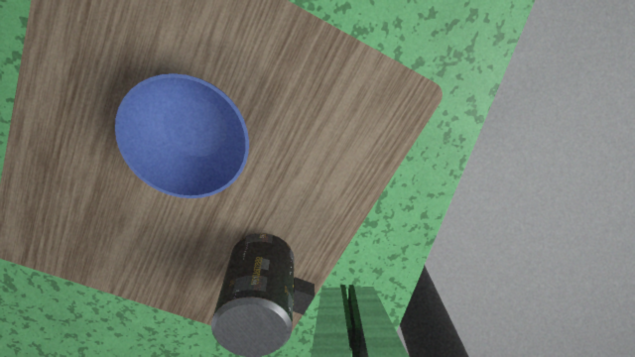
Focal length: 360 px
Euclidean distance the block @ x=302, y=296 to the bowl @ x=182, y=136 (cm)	22
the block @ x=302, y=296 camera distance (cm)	42
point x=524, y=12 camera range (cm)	33
